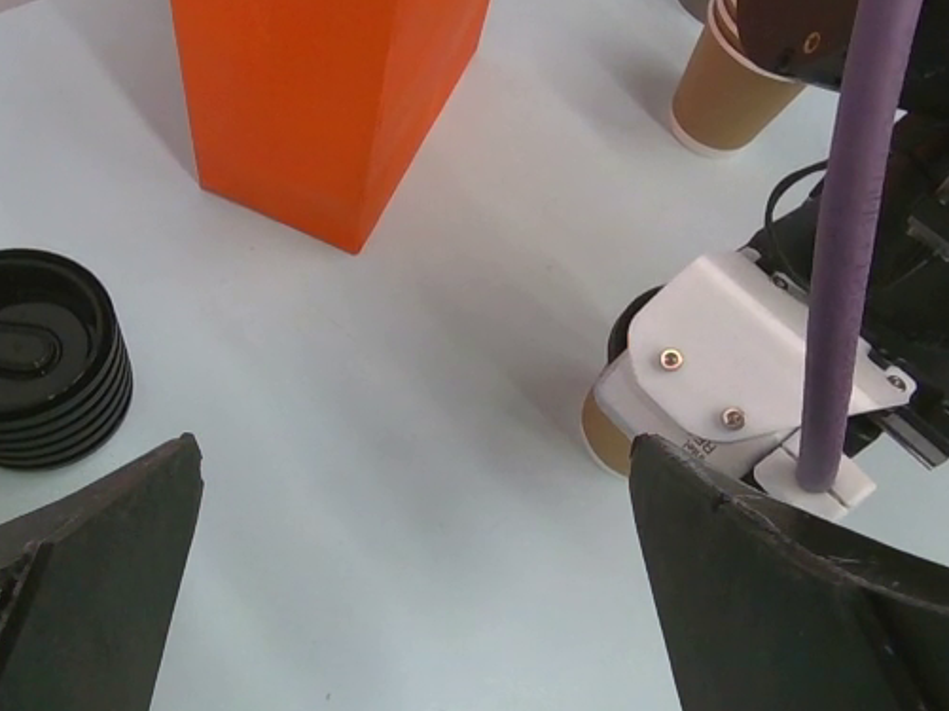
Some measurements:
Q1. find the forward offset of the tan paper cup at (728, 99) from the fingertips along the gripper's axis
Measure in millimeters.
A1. Approx. 366 mm.

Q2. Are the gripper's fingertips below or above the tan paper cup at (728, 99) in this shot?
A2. Below.

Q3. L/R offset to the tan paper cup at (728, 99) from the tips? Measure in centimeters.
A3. Right by 20.7 cm.

